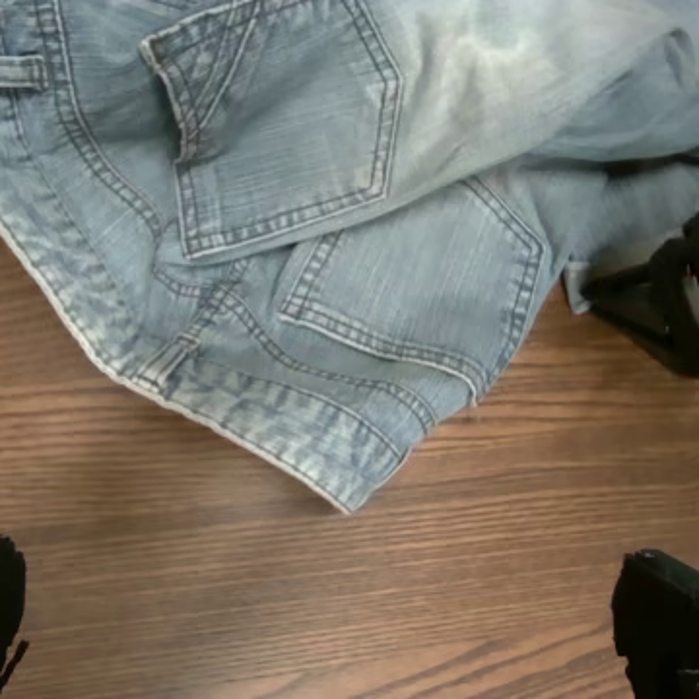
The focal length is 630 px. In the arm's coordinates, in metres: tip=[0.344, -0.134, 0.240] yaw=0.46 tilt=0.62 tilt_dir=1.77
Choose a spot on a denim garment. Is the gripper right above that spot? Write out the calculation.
Denim garment: at (298, 185)
Spot straight below the gripper: (236, 475)
Gap right in the picture ~ 0.025 m
Gap up in the picture ~ 0.149 m
Picture right, in the arm's axes = (cos(yaw), sin(yaw)) = (cos(0.46), sin(0.46)) = (0.896, 0.444)
Picture up, in the arm's axes = (-sin(yaw), cos(yaw)) = (-0.444, 0.896)
Move = gap right * picture right + gap up * picture up = 0.025 * (0.896, 0.444) + 0.149 * (-0.444, 0.896) = (-0.044, 0.145) m
Goal = tip + move = (0.344, -0.134) + (-0.044, 0.145) = (0.300, 0.011) m
Length of the move = sqrt((-0.044)**2 + 0.145**2) = 0.152 m
Lined up (within 0.02 m)? 0.152 >= 0.02, so no
